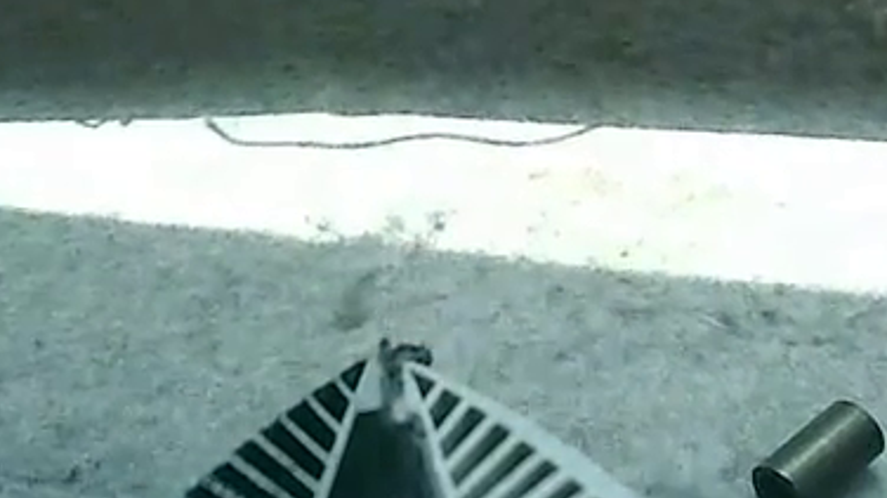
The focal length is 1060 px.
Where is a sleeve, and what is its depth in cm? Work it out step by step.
Location: (817, 463)
Edge pixels: (790, 437), (845, 492)
Size in the image = √((845 − 790)² + (492 − 437)²) = 78 px
Actual size ≈ 2.0 cm
Distance = focal length × actual size ÷ size in the image = 1060 × 2.0 ÷ 78 = 27.2 cm
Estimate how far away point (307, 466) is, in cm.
11.3
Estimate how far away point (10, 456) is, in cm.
30.3
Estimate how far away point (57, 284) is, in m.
0.355
